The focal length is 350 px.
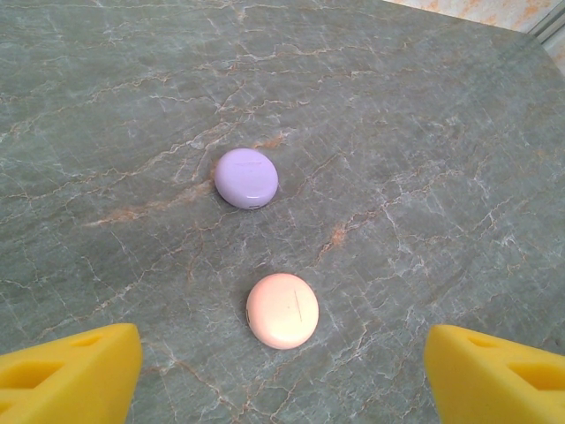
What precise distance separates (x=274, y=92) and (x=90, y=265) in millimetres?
223

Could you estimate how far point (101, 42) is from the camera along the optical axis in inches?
11.42

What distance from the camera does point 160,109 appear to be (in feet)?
0.925

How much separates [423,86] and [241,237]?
12.81 inches

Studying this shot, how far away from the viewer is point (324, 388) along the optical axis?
233 mm

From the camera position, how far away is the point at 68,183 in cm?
23.1

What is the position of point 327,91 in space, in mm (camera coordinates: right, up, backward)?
(51, 127, -364)

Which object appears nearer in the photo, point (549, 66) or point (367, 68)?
point (367, 68)

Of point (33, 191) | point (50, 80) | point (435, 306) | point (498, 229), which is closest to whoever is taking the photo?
point (33, 191)

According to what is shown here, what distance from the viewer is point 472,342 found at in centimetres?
7.9

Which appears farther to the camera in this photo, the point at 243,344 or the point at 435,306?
the point at 435,306

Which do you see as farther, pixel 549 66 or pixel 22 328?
pixel 549 66

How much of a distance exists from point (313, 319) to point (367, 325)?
57 mm

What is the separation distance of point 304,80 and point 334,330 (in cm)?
24.7

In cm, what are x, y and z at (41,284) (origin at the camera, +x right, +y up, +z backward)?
(-13.8, -4.2, -20.1)

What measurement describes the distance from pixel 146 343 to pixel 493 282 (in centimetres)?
31.2

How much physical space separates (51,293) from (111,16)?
0.807 feet

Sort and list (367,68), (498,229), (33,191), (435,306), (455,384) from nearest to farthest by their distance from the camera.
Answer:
(455,384)
(33,191)
(435,306)
(498,229)
(367,68)

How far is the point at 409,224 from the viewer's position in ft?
1.062

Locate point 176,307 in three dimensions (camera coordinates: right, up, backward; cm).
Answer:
(-6.5, -6.1, -22.2)

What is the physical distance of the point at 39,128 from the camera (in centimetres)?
24.0

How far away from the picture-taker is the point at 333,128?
343 mm

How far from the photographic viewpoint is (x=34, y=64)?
0.260 m
